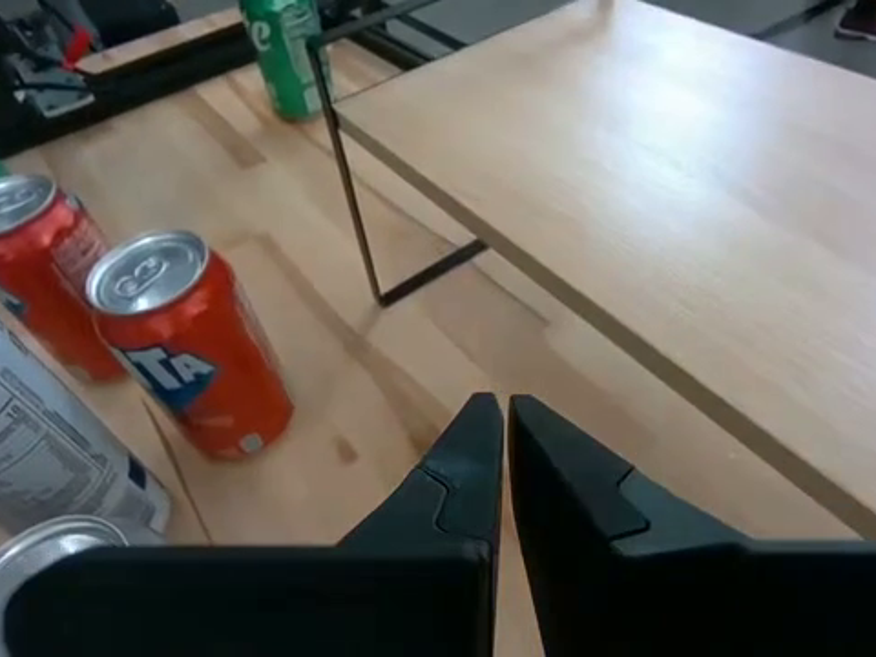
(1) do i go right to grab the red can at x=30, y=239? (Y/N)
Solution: N
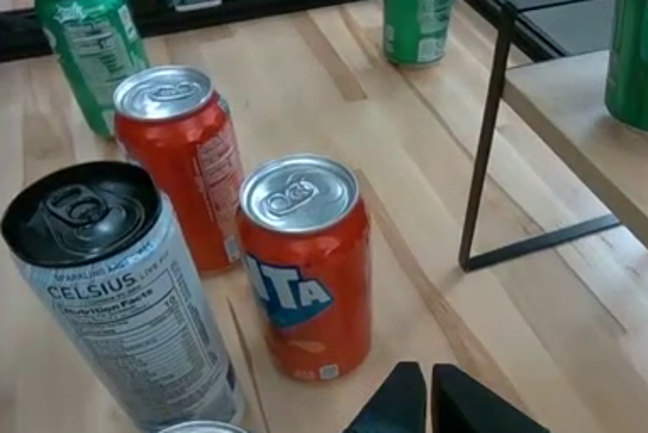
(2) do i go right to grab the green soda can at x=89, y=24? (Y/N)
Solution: N
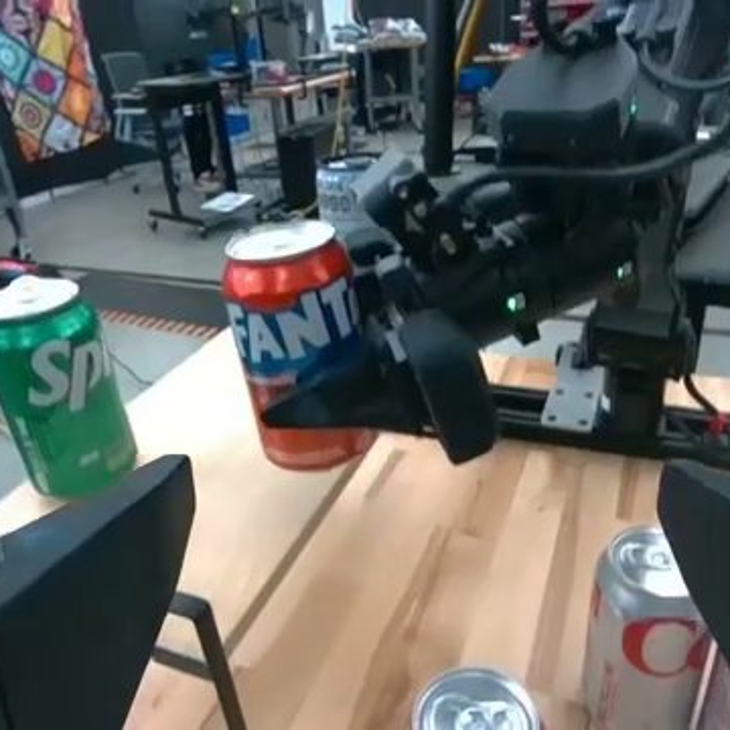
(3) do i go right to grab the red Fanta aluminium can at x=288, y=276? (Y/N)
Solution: N
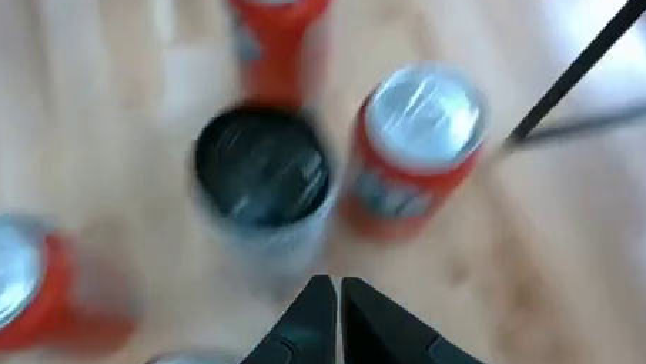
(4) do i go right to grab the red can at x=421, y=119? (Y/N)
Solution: Y
